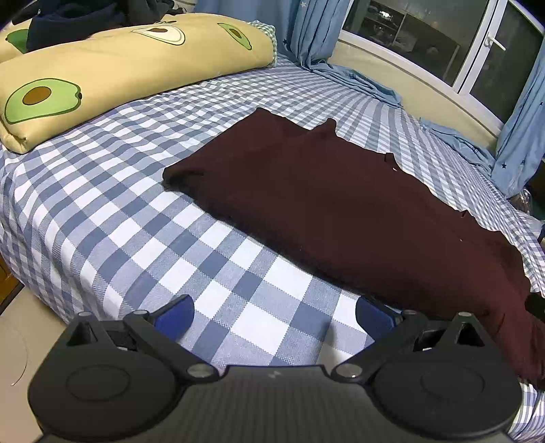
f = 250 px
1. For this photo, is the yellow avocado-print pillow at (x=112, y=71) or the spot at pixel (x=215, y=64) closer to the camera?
yellow avocado-print pillow at (x=112, y=71)
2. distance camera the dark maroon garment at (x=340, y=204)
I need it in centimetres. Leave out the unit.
25.1
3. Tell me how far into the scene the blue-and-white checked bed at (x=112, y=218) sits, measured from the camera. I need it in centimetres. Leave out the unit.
18.6
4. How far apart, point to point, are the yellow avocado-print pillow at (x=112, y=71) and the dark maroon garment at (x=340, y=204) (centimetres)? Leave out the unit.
40.8
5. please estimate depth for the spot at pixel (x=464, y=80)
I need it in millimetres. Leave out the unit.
993
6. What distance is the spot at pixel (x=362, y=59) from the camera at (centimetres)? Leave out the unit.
113.2
